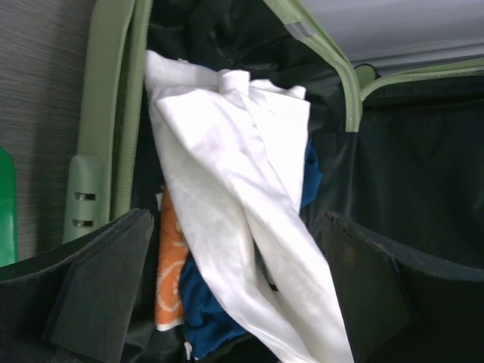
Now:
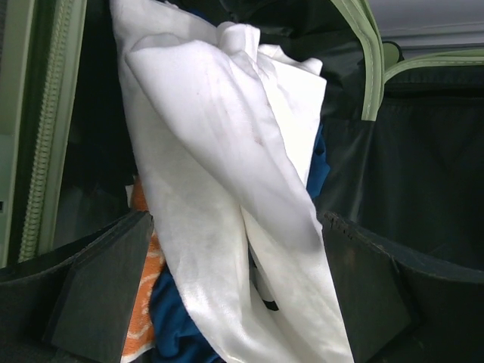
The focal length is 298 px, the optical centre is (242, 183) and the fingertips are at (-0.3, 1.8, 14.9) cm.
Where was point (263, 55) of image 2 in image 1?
[255, 88]
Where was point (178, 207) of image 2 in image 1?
[194, 202]
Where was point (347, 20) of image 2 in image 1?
[320, 55]
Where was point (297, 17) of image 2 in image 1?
[280, 56]
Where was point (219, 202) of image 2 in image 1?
[224, 198]
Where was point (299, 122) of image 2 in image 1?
[288, 138]
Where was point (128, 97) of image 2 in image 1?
[156, 129]
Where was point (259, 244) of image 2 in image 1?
[254, 229]
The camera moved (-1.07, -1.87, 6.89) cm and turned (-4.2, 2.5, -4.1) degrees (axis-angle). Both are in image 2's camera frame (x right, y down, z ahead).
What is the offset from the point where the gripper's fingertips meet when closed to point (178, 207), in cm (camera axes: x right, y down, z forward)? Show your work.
Match in image 1: (194, 202)
Lens distortion: small
Without the rotation = (194, 202) rotated by (4.2, -2.5, 4.1) degrees = (180, 176)
Shift in y = 176 − 207 = -31 px
Pixels from centre = 176 − 183 = -7 px
Depth = (focal length × move down − pixels from centre × move ahead) / shift = (298 × (-1.87) − (-7) × 6.89) / (-31) = (-557.26 − (-48.23)) / (-31) = -509.03 / (-31) = 16.4 cm
Right of the camera = (x − centre x) × depth / focal length = (178 − 242) × 16.4 / 298 = -3.5 cm
Down from the camera = (y − centre y) × depth / focal length = (207 − 183) × 16.4 / 298 = 1.3 cm
From the fingertips = (right, down, depth) − fingertips = (-3.5, 1.3, 16.4) − (-0.3, 1.8, 14.9) = (-3.2, -0.5, 1.5) cm
Between the fingers? maybe
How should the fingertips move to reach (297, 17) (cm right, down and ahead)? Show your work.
Match in image 1: (280, 56)
Lens distortion: small
Without the rotation = (280, 56) rotated by (4.2, -2.5, 4.1) degrees = (278, 33)
Shift in x = 278 − 297 = -19 px
Pixels from centre = 278 − 242 = 36 px
Depth = (focal length × move right − pixels from centre × move ahead) / shift = (298 × (-1.07) − 36 × 6.89) / (-19) = (-318.86 − 248.04) / (-19) = -566.9 / (-19) = 29.8 cm
Right of the camera = (x − centre x) × depth / focal length = (297 − 242) × 29.8 / 298 = 5.5 cm
Down from the camera = (y − centre y) × depth / focal length = (17 − 183) × 29.8 / 298 = -16.6 cm
From the fingertips = (right, down, depth) − fingertips = (5.5, -16.6, 29.8) − (-0.3, 1.8, 14.9) = (5.8, -18.4, 14.9) cm
Between the fingers? no
